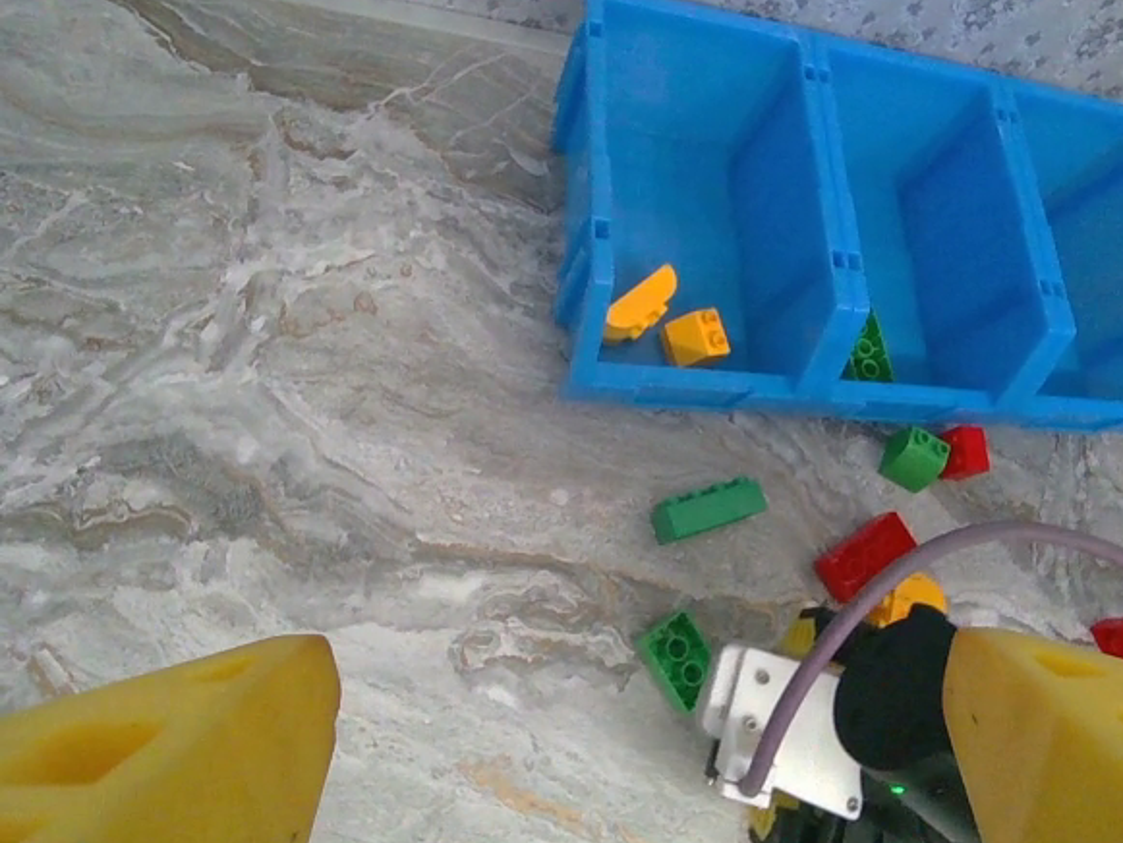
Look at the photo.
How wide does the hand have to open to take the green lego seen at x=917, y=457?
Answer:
39 millimetres
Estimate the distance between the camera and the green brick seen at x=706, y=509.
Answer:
452 millimetres
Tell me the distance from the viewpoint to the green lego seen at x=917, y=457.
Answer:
516 millimetres
